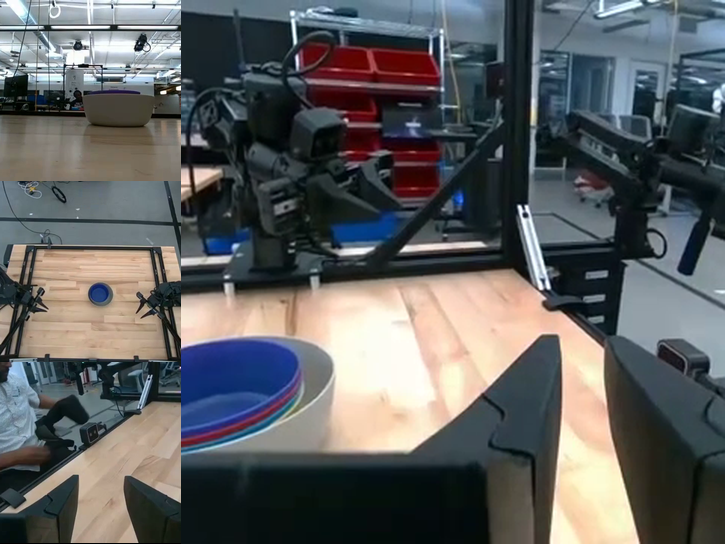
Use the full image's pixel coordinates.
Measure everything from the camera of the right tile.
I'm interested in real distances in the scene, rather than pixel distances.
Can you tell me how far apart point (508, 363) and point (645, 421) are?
0.440m

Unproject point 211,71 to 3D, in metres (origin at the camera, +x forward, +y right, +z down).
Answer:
(3.823, -1.681, -1.424)

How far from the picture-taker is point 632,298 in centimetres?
272.0

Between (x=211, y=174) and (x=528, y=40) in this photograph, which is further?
(x=211, y=174)

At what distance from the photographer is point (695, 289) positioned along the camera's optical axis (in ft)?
9.269

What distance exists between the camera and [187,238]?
10.444 ft

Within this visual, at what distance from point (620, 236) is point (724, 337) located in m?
1.754

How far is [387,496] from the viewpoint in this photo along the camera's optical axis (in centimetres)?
3.6

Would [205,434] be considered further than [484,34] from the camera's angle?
No

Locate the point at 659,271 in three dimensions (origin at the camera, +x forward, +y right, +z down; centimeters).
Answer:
(314.9, 140.0, -0.6)

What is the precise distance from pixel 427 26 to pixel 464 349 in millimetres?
4213

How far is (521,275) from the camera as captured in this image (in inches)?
30.81

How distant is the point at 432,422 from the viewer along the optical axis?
41.8 centimetres

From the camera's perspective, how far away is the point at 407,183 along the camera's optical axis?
12.981ft

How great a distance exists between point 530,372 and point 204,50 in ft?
14.357

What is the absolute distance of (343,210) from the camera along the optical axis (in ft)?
1.889

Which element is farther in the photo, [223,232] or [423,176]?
[423,176]
